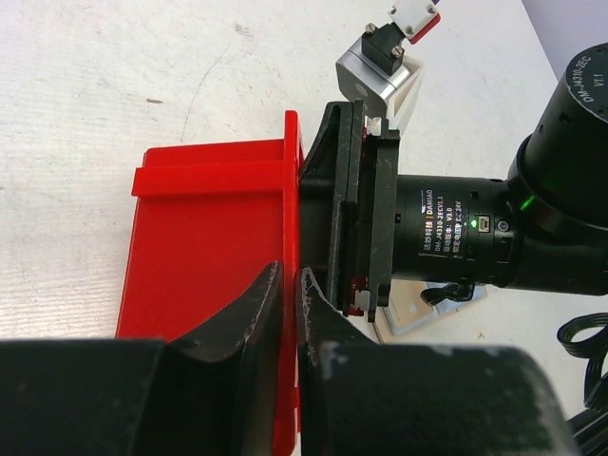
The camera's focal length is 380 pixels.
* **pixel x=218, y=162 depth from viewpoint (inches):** 6.9
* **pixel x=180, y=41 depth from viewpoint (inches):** 12.8
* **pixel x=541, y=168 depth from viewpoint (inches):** 5.8
